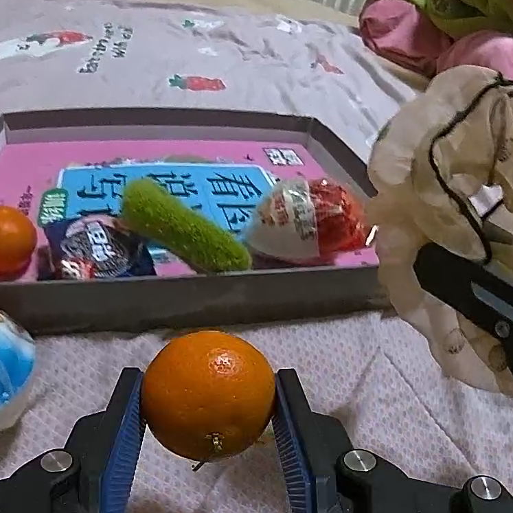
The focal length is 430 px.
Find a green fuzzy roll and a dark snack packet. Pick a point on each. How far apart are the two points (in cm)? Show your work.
Green fuzzy roll: pixel (152, 213), depth ≈ 19.8 cm
Dark snack packet: pixel (91, 247), depth ≈ 20.8 cm
Gap in the image plane ≈ 3.6 cm
Depth gap = 20.8 - 19.8 = 1.0 cm
Distance = sqrt(gap in the image plane^2 + depth gap^2) = sqrt(3.6^2 + 1.0^2) = 3.7 cm
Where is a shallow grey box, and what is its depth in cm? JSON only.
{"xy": [286, 293], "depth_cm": 22.1}
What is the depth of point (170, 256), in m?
0.25
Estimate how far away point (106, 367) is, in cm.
19.6
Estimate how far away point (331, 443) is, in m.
0.09
